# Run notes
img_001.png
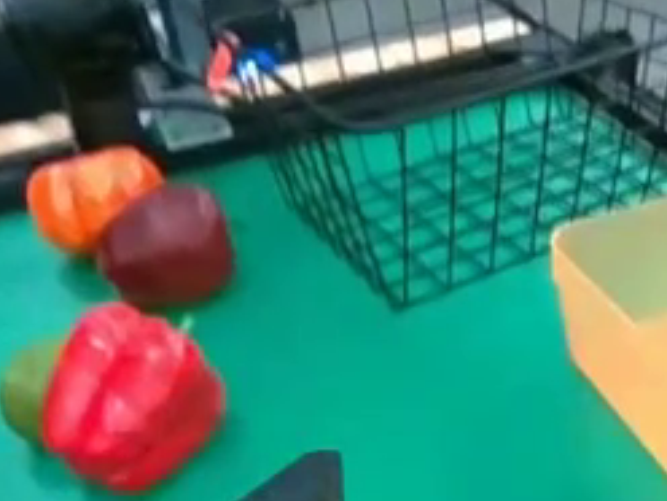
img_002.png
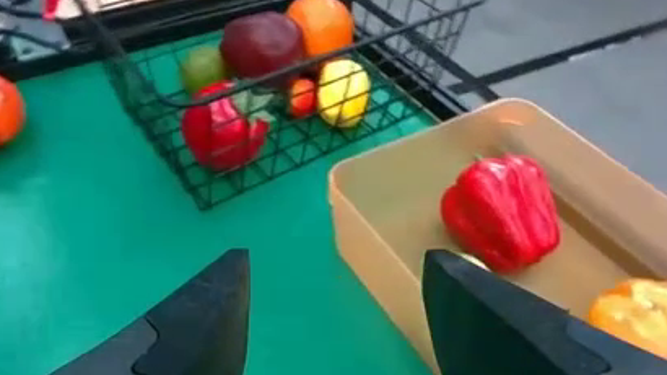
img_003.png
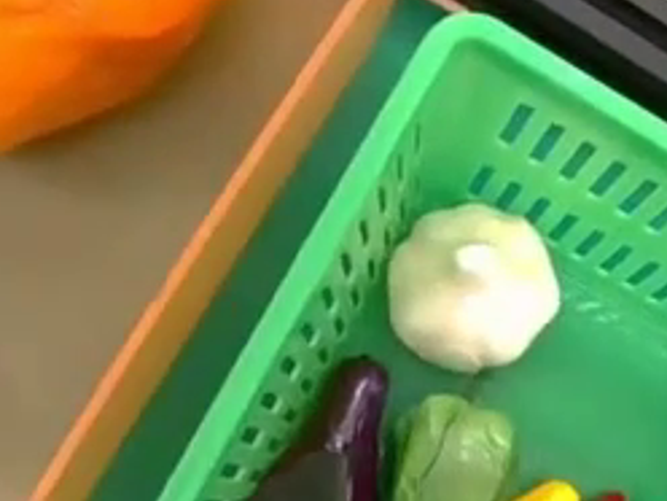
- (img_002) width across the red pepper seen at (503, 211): 2.8 inches
